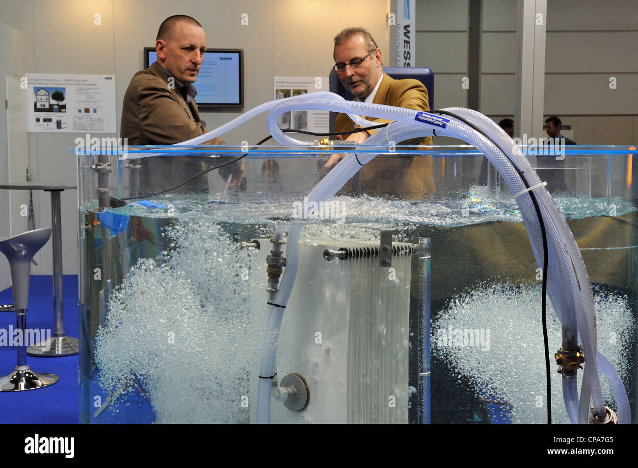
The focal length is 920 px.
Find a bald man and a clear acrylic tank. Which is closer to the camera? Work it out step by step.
Bald man: pixel (171, 110), depth ≈ 314.9 cm
Clear acrylic tank: pixel (350, 291), depth ≈ 201.8 cm
Depths: 201.8 < 314.9
Closer to the camera: clear acrylic tank
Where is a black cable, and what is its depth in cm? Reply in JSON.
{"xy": [546, 255], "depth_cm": 188.3}
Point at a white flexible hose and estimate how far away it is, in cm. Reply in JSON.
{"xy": [527, 210], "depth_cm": 190.9}
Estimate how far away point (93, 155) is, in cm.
213.0
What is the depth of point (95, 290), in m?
2.157
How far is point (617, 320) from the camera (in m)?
2.079
